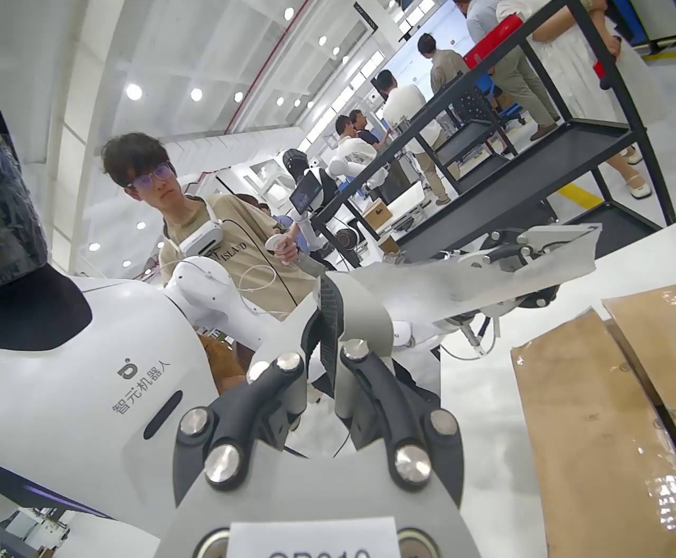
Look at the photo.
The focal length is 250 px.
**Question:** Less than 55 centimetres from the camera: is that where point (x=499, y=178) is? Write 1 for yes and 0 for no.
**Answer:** 0

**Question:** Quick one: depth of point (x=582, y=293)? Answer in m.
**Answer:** 0.510 metres

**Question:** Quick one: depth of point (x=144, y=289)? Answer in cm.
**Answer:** 38.6 centimetres

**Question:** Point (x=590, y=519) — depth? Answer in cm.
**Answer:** 18.7 centimetres

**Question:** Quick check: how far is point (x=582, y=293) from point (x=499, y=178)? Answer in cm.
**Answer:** 46.9 centimetres

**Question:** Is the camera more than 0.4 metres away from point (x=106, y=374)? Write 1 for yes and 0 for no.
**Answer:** 0

